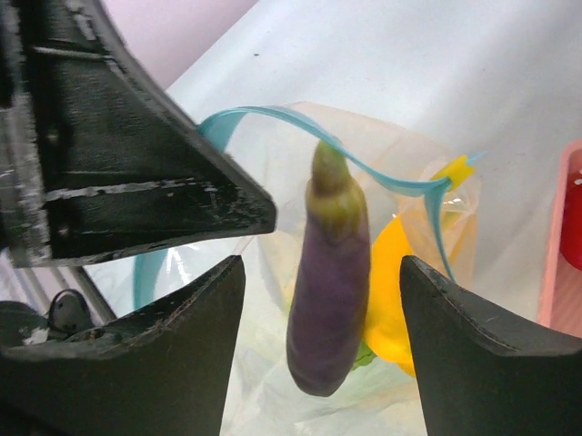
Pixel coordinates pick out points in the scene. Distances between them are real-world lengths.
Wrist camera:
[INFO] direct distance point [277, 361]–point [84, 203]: 11.6 inches
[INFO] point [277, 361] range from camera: 15.0 inches
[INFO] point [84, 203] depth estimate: 5.1 inches
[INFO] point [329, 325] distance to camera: 8.0 inches
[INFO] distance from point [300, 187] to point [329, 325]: 10.5 inches
